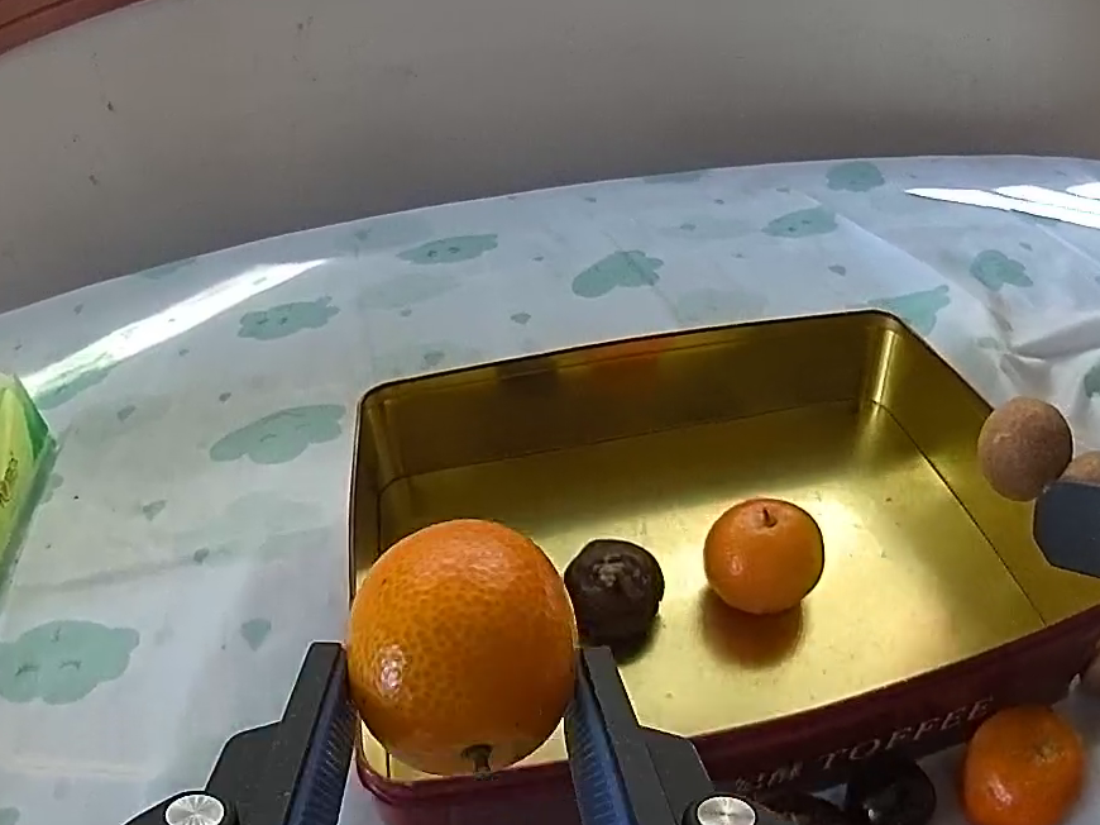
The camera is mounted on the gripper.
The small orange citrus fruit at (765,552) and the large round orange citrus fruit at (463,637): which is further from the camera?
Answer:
the small orange citrus fruit
